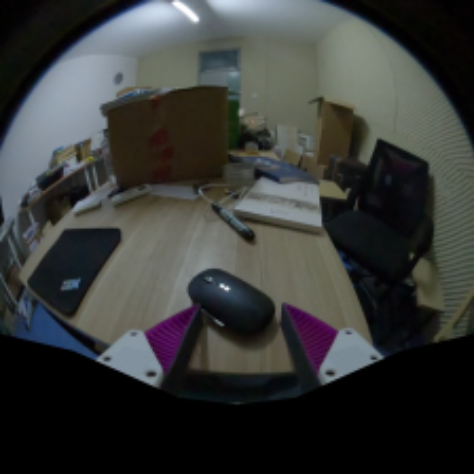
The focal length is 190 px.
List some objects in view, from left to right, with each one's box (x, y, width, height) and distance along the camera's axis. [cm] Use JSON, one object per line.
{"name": "brown cardboard box", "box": [108, 87, 121, 101], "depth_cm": 47.3}
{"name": "black computer mouse", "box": [188, 269, 87, 65], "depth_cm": 17.6}
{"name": "black marker pen", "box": [212, 203, 42, 38], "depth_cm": 34.4}
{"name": "blue book", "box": [229, 154, 91, 30], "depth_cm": 55.9}
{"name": "white book", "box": [233, 178, 91, 55], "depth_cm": 37.5}
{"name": "brown cardboard box", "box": [300, 152, 26, 28], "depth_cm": 206.6}
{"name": "brown cardboard box", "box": [309, 97, 46, 68], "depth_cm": 157.2}

